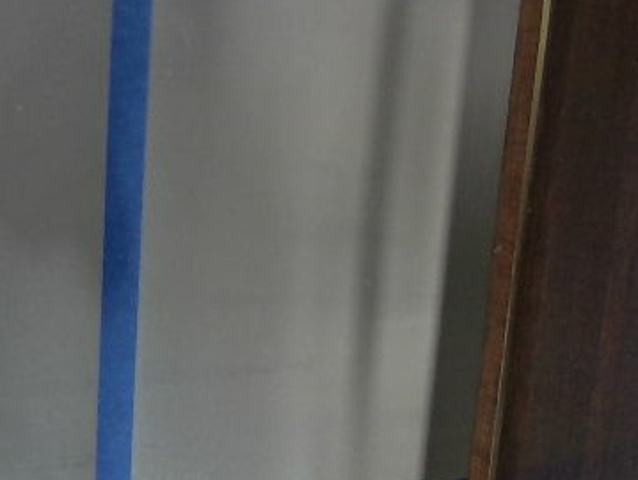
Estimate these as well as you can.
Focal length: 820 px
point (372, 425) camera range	27 cm
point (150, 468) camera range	24 cm
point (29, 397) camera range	22 cm
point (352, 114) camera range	25 cm
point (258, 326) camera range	25 cm
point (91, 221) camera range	22 cm
